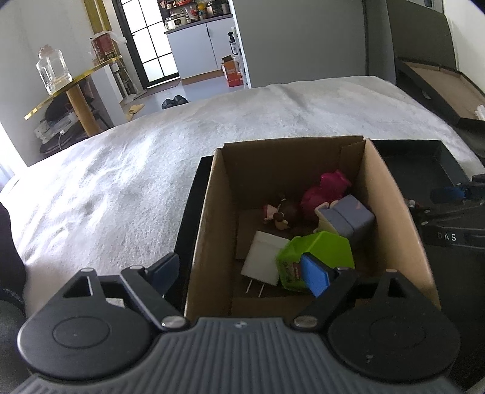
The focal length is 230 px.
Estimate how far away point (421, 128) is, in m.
0.348
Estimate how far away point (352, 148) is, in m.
0.203
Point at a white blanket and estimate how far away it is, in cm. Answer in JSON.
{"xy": [121, 182], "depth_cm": 42.0}
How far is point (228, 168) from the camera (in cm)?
23.5
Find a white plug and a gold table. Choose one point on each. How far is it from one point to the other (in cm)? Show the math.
White plug: at (264, 258), depth: about 20.8 cm
Gold table: at (76, 79), depth: about 62.1 cm
Offset across the image: about 86.0 cm
Depth offset = 62.1 - 20.8 = 41.3 cm
Straight-line distance = sqrt(offset across the image^2 + depth offset^2) = sqrt(86.0^2 + 41.3^2) = 95.4 cm
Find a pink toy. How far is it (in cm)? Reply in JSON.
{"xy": [324, 191], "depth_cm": 21.4}
